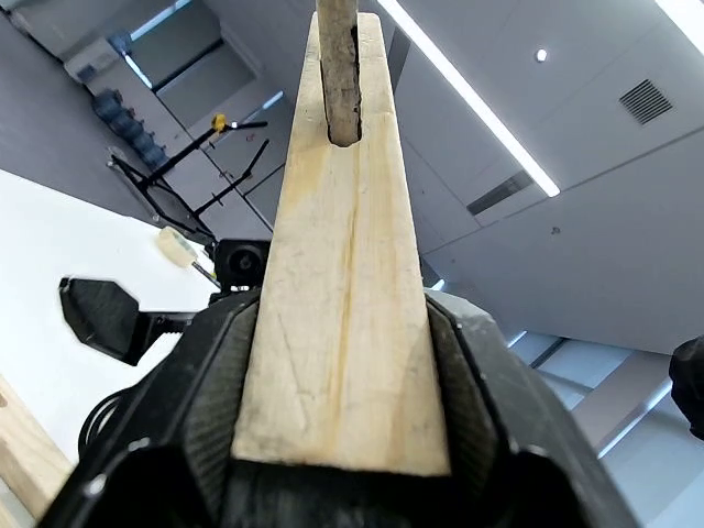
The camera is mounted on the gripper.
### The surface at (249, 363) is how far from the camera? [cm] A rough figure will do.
7cm.

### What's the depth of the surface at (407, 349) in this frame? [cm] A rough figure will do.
7cm.

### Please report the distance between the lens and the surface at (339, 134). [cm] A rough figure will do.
11cm.

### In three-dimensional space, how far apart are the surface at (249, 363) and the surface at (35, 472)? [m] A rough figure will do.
0.30m.

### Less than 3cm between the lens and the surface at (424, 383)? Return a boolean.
False

